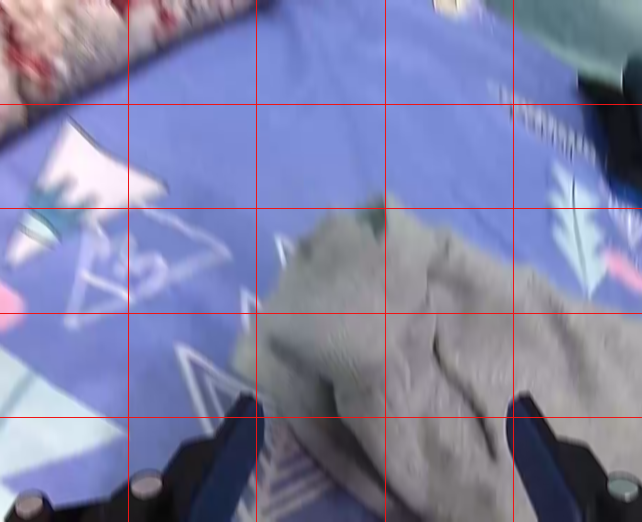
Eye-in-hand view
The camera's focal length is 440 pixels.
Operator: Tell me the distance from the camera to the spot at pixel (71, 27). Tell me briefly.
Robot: I'd say 0.223 m.
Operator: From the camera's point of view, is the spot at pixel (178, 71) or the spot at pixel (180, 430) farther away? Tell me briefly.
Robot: The spot at pixel (178, 71) is deeper.
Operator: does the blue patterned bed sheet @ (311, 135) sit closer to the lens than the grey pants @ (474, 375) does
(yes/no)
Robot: no
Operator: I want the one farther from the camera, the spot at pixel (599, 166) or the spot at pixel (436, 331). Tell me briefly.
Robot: That would be the spot at pixel (599, 166).
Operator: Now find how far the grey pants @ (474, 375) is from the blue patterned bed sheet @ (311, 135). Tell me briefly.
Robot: Looks like 0.225 m.
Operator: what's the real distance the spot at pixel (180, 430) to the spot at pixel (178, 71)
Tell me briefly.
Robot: Roughly 0.289 m in a straight line.
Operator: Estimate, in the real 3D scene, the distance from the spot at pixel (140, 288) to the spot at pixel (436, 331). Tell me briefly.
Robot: 0.148 m or so.
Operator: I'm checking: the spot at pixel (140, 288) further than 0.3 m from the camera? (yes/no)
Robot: no
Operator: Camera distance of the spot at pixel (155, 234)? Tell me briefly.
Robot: The spot at pixel (155, 234) sits about 0.235 m away.
